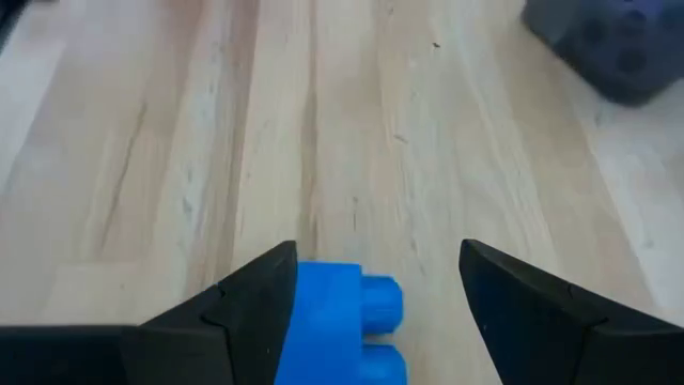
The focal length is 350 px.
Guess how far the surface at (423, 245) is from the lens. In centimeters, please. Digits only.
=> 19.8
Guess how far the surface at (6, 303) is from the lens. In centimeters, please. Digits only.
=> 17.6
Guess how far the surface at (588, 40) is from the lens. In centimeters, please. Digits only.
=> 24.8
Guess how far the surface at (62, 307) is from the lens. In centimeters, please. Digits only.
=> 17.6
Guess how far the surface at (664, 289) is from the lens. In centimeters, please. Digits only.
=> 19.3
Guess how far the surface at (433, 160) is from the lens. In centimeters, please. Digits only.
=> 22.4
